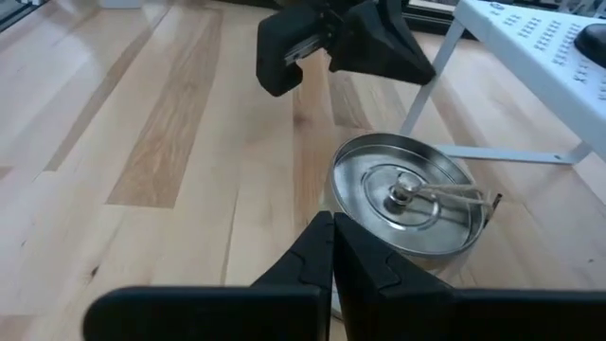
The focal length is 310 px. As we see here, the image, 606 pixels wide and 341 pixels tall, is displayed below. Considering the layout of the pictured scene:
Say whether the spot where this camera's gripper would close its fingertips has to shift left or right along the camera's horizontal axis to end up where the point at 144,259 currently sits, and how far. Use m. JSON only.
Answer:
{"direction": "left", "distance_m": 0.110}

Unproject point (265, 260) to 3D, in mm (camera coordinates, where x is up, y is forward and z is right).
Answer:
(-57, 202, -26)

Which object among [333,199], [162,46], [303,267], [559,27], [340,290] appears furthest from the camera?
[162,46]

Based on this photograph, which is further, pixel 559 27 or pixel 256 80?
pixel 256 80

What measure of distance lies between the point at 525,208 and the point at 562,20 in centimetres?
15.4

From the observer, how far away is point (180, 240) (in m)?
0.202

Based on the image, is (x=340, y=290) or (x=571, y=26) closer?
(x=340, y=290)

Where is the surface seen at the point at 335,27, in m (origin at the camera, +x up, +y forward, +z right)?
(0.106, 0.223, 0.022)

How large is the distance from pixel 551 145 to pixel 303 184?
31.3 centimetres

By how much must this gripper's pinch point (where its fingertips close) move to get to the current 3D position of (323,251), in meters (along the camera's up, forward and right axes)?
(0.000, -0.035, -0.006)

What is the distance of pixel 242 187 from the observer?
0.794 feet

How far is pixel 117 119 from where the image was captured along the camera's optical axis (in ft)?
0.884

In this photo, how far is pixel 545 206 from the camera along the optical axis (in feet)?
0.936

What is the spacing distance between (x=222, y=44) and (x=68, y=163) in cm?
23.7

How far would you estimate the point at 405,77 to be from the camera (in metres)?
0.225

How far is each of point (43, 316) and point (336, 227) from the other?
0.565 ft

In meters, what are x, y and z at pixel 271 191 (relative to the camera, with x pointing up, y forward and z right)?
(-0.014, 0.243, -0.026)

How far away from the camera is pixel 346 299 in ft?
0.271

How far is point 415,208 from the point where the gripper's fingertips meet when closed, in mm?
51

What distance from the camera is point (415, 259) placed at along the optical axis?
12.2cm

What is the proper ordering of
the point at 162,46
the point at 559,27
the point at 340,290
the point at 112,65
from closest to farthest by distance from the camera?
the point at 340,290
the point at 559,27
the point at 112,65
the point at 162,46

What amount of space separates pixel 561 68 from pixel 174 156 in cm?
25.7

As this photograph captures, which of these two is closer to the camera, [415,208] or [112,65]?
[415,208]

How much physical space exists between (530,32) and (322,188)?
0.557ft

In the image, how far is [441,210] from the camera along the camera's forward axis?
142mm

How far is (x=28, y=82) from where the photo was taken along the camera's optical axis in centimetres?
28.3

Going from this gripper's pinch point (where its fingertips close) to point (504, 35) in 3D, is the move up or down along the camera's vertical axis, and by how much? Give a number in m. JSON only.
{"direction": "up", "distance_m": 0.098}
